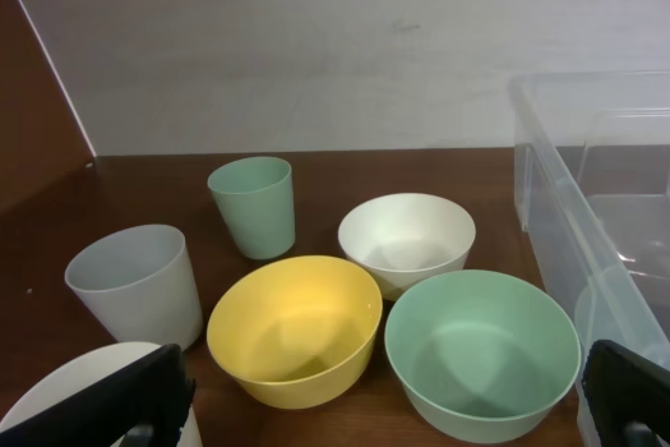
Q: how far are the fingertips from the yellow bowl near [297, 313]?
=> approx 0.234 meters
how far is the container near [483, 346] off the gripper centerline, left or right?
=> Best guess: 0.067 meters to the right.
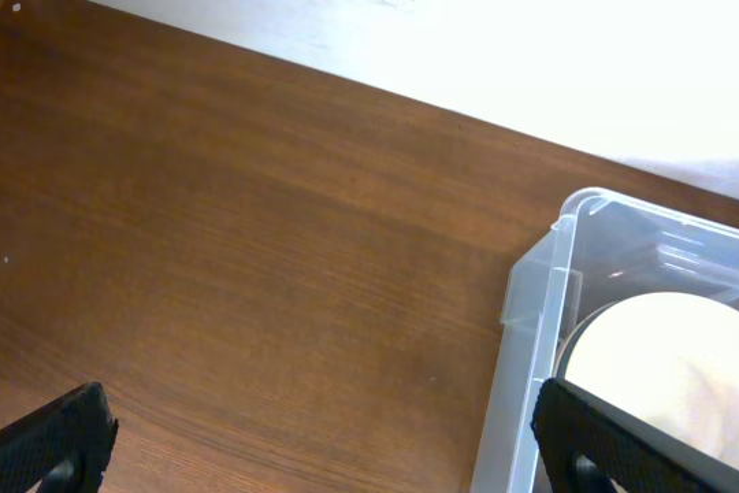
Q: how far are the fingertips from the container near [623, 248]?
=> approx 0.385 meters
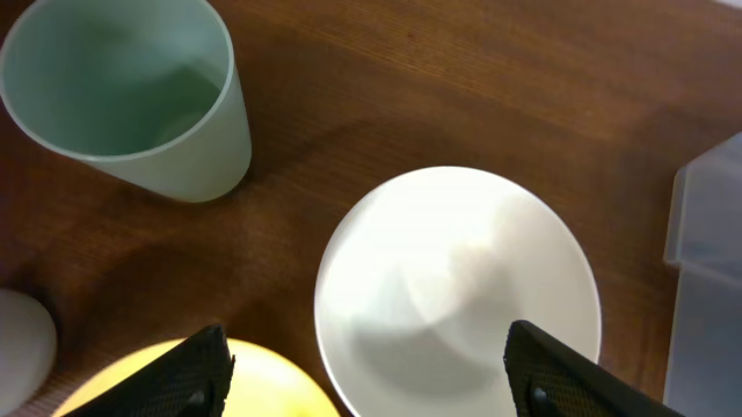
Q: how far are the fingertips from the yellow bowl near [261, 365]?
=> approx 0.074 meters
